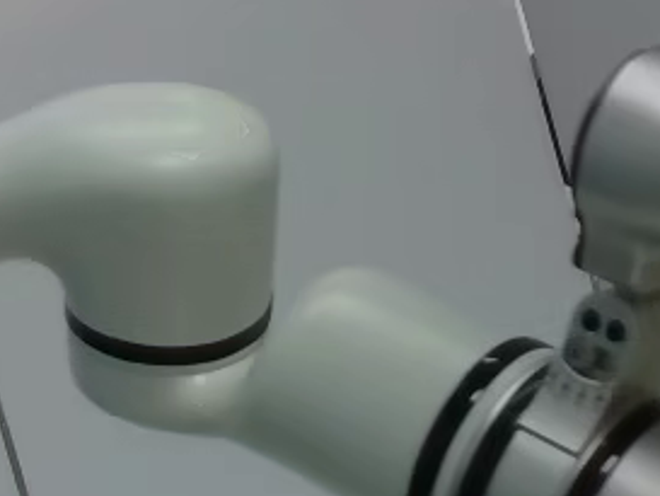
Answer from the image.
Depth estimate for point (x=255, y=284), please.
40.3 centimetres
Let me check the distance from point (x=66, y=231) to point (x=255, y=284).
5.3 centimetres
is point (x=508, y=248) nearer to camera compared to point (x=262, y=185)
no
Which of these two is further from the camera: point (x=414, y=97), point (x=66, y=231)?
point (x=414, y=97)
